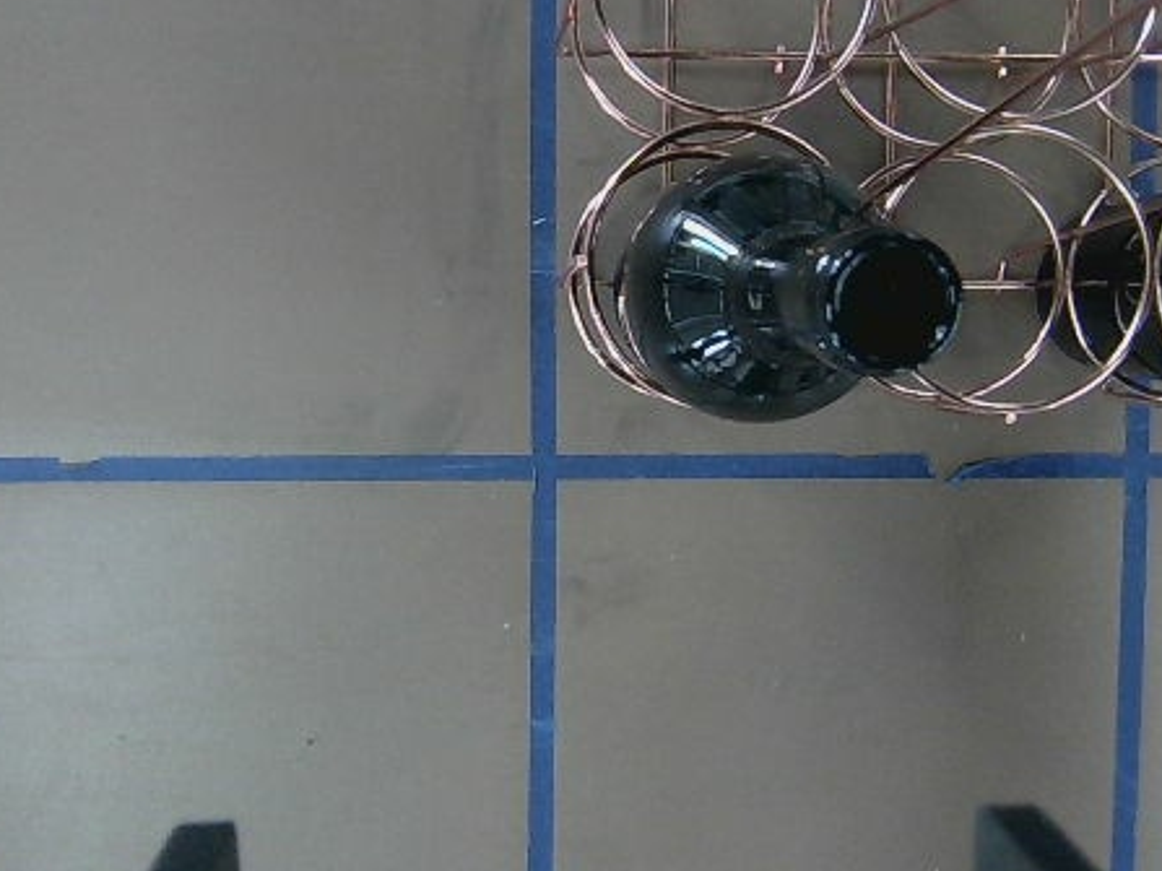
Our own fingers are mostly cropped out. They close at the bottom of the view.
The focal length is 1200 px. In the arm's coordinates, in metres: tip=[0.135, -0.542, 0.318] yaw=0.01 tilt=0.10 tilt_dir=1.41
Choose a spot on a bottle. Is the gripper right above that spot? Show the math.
Bottle: pixel (768, 292)
Where the gripper would land: (530, 545)
Error right in the picture ≈ 0.050 m
Error up in the picture ≈ 0.083 m
Picture right, in the arm's axes = (cos(yaw), sin(yaw)) = (cos(0.01), sin(0.01)) = (1.000, 0.010)
Picture up, in the arm's axes = (-sin(yaw), cos(yaw)) = (-0.010, 1.000)
Move = error right * picture right + error up * picture up = 0.050 * (1.000, 0.010) + 0.083 * (-0.010, 1.000) = (0.049, 0.084) m
Goal = tip + move = (0.135, -0.542) + (0.049, 0.084) = (0.184, -0.458) m
Distance to move = sqrt(0.049^2 + 0.084^2) = 0.097 m
Lined up (within 0.02 m)? 0.097 >= 0.02, so no
